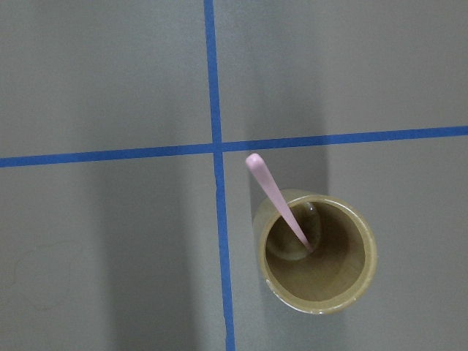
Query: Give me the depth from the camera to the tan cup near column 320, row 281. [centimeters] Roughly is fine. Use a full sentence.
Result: Measured from the camera, the tan cup near column 320, row 281 is 27 centimeters away.
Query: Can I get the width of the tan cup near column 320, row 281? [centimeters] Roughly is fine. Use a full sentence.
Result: A grasp on the tan cup near column 320, row 281 requires a jaw opening of about 8 centimeters.
